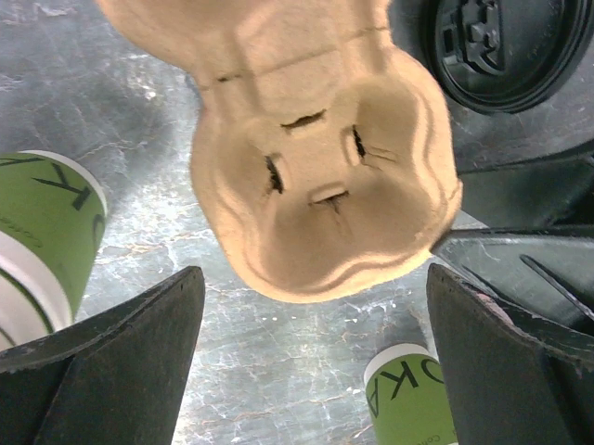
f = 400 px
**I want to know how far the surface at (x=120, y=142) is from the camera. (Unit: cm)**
It's roughly 21.8 centimetres from the lens.

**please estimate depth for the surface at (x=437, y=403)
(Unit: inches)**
It's roughly 10.3 inches from the lens.

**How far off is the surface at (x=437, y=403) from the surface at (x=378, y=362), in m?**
About 0.062 metres.

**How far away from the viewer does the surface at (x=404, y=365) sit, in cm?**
29.7 centimetres or so.

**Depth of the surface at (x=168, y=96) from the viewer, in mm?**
Roughly 212 millimetres from the viewpoint.

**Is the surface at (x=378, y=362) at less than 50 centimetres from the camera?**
Yes.

